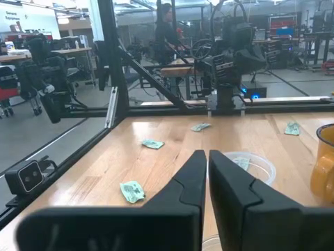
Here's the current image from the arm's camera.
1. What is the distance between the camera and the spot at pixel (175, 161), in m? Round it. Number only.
0.48
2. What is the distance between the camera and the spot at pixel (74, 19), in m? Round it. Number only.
4.73
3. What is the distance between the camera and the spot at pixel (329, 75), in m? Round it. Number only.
4.34
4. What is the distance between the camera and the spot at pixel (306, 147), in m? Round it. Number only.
0.48
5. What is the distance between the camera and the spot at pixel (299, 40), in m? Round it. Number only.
4.31
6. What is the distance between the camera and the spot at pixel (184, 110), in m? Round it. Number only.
0.77
